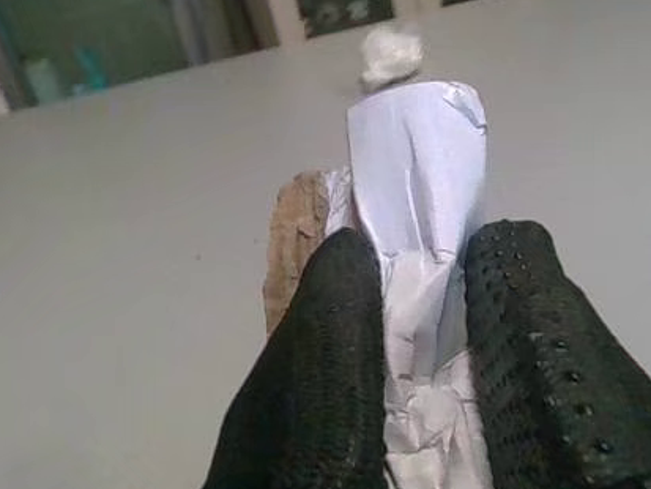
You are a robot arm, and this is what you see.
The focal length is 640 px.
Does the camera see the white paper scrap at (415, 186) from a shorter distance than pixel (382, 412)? Nope.
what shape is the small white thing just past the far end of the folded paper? a rough, crumpled lump
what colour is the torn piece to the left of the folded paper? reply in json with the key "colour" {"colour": "brown"}
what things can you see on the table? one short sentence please there's a folded white paper, a torn bit of cardboard and a small crumpled white wad on the table.
